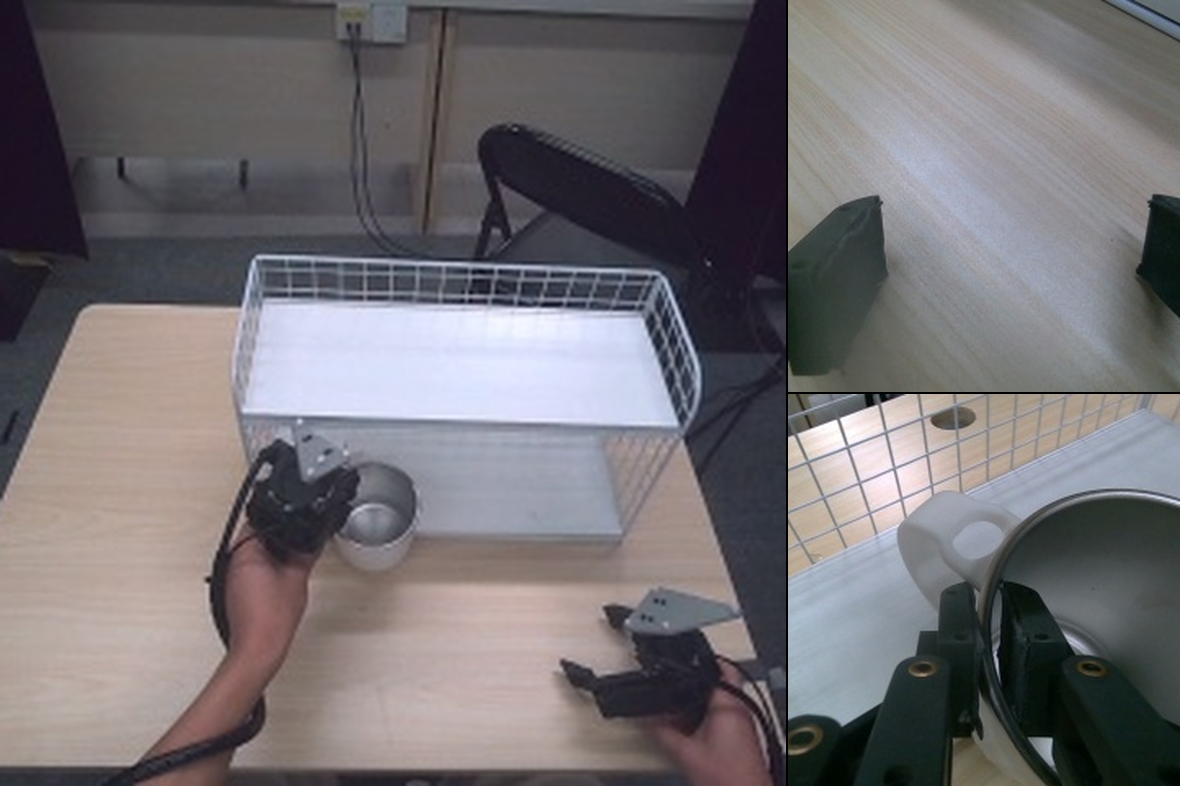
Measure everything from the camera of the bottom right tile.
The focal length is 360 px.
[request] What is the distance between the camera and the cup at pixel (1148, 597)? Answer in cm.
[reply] 13.9 centimeters
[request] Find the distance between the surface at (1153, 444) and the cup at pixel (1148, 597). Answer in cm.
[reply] 23.7 centimeters
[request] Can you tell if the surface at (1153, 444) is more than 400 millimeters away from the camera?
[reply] No
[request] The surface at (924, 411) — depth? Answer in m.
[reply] 0.381 meters
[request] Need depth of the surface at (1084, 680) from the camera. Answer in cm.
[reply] 6.5 centimeters
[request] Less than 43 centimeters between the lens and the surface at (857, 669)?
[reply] Yes
